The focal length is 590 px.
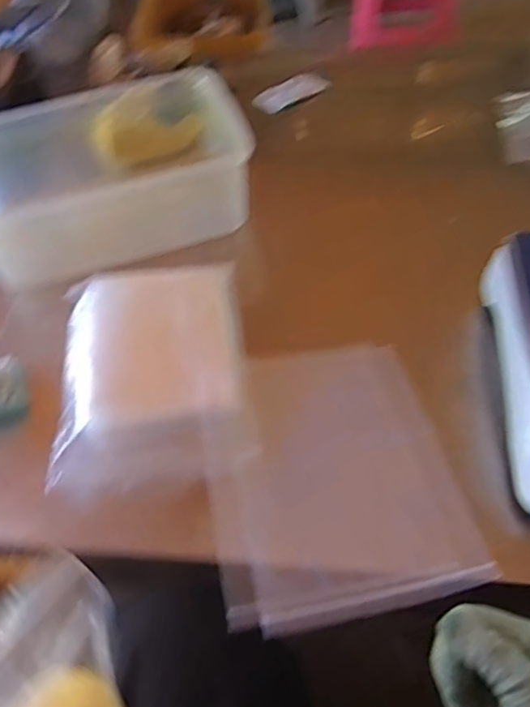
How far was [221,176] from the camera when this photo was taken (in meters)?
0.774

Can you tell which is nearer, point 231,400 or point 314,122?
point 231,400

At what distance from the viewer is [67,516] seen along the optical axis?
554 mm

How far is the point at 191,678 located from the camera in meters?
0.460

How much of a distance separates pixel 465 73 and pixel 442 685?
2.172m

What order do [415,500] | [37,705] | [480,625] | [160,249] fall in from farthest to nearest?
[160,249]
[415,500]
[480,625]
[37,705]

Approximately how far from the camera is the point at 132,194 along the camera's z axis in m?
0.805

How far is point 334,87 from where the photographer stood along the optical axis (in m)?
2.476

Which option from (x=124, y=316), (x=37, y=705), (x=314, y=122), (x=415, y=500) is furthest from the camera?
(x=314, y=122)

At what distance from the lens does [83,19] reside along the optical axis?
1354 millimetres

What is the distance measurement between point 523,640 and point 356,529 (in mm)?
228

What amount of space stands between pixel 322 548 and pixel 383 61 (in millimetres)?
2168

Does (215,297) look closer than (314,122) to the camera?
Yes

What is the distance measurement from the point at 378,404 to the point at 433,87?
6.352 ft

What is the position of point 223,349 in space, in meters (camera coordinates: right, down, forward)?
(-0.046, -0.002, 0.650)

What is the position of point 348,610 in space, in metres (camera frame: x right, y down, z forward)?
(0.068, 0.211, 0.476)

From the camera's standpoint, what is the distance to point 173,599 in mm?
498

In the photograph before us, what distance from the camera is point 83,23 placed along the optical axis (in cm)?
136.1

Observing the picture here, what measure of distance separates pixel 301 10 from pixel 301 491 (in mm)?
2344

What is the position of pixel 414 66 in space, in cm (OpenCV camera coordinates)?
(53.7, -102.9, 222.0)

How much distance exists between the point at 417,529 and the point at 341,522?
0.070 metres

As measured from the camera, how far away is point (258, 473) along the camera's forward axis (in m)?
0.576

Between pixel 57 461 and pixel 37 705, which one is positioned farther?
pixel 57 461
